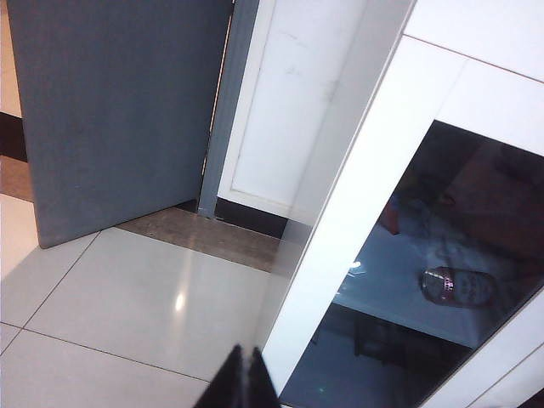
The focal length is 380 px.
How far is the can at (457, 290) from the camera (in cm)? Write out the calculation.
True size ≈ 6.8 cm
Edges: (456, 307), (460, 269)
Apparent size = √((460 - 456)² + (307 - 269)²) = 38 px
Distance from the camera = focal length × true size / apparent size = 380 × 6.8 / 38 = 68.0 cm
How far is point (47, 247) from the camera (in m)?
1.12
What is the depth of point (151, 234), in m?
1.28
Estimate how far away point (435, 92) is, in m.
0.41
